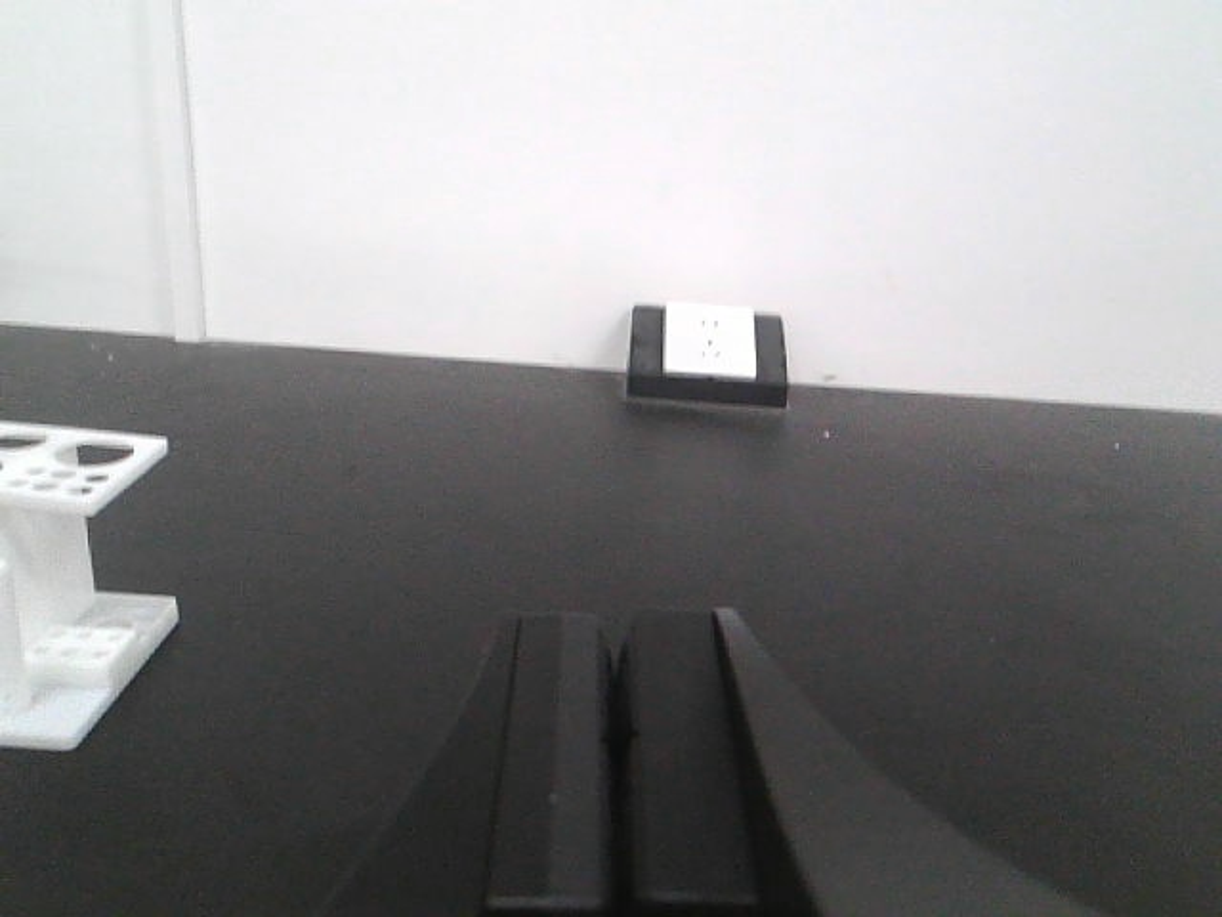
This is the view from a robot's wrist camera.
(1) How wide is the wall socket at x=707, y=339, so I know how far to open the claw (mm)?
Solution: It's about 84 millimetres across.
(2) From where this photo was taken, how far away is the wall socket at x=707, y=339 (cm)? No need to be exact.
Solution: Its depth is about 86 centimetres.
